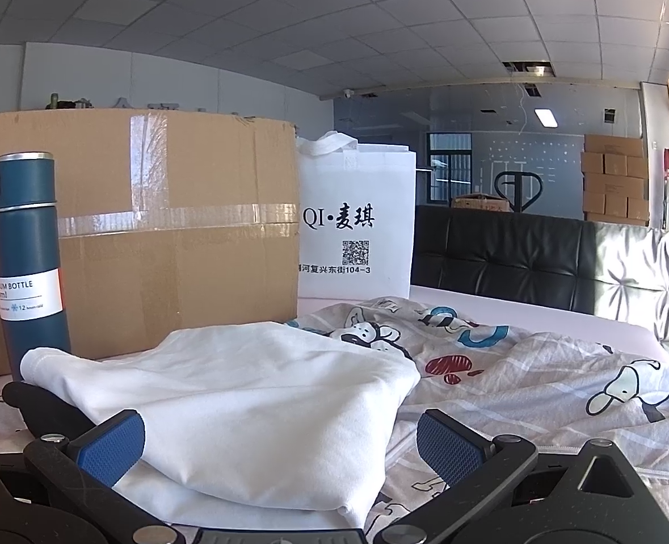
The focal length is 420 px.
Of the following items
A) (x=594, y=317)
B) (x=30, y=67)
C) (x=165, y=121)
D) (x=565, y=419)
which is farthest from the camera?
(x=30, y=67)

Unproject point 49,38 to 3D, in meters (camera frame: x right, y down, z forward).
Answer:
(-2.508, -2.267, 2.826)

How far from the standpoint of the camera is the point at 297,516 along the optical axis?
0.18m

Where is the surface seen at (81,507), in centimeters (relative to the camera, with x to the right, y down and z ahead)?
(-4.2, 4.0, 5.5)

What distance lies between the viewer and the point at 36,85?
9.576 feet

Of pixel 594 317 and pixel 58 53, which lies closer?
pixel 594 317

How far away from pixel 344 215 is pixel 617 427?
0.51 m

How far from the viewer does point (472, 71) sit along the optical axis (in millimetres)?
4501

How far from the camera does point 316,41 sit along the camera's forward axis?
12.795ft

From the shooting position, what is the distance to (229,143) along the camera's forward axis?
49.6cm

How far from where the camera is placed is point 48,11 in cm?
233.8

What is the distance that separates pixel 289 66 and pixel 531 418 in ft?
16.80

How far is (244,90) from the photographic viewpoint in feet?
16.00

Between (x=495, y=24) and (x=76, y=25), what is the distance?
3.66 meters

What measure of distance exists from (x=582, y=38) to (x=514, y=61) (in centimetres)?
102.2

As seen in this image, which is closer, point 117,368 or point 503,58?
point 117,368

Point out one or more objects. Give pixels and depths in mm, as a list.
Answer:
- cartoon-print bedsheet (548, 388): 292 mm
- white bag (355, 229): 683 mm

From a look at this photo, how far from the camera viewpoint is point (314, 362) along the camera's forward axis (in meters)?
0.32
